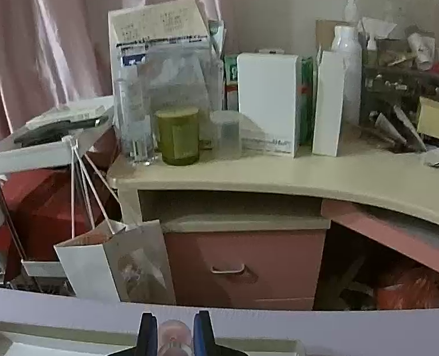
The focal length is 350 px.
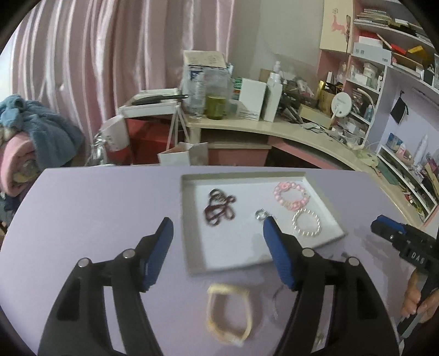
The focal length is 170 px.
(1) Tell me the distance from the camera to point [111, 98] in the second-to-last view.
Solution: 84.7 centimeters
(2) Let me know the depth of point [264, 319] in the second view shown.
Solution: 15.5 centimeters
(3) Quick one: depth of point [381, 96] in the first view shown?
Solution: 77.2 centimeters
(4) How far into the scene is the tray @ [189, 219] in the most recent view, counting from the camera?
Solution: 27.1 centimeters
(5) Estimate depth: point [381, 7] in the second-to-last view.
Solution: 78.2 centimeters
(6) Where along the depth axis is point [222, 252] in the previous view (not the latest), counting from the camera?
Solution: 66.9 centimeters
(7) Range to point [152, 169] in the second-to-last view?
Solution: 62.9 centimeters
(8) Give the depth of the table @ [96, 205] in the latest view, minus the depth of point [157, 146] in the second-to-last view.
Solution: -39.5 centimeters
